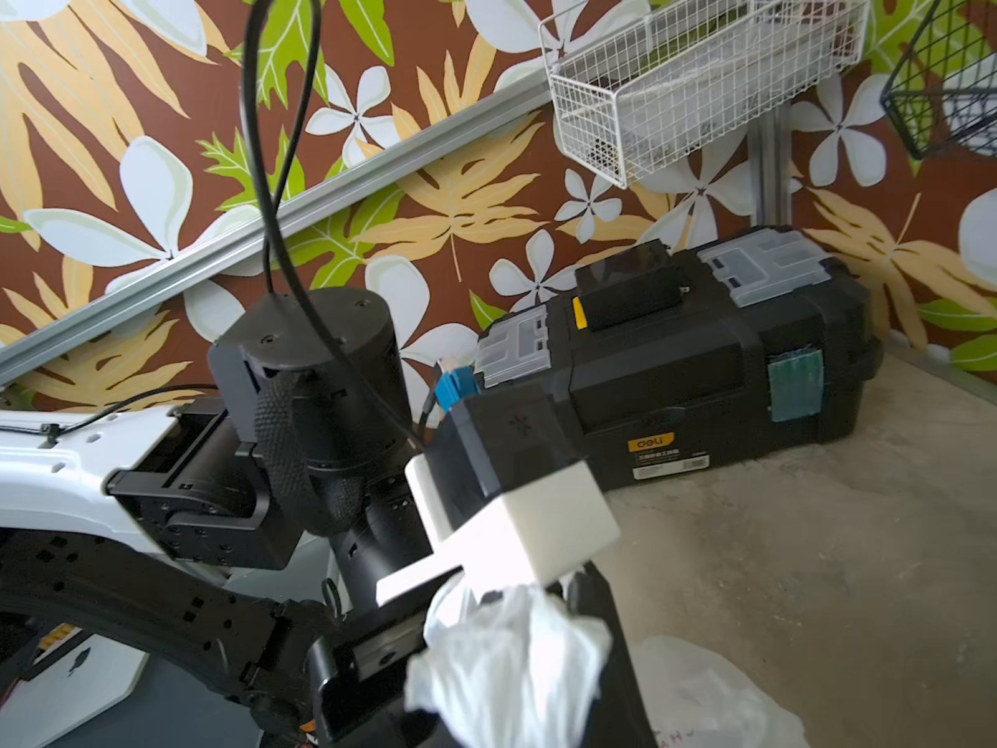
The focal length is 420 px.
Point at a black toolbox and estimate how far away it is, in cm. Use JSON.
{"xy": [708, 356], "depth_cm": 40.4}
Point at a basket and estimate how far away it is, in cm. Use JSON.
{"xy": [687, 53], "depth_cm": 48.5}
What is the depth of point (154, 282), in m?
0.462
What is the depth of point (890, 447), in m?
0.438
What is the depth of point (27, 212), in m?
0.431
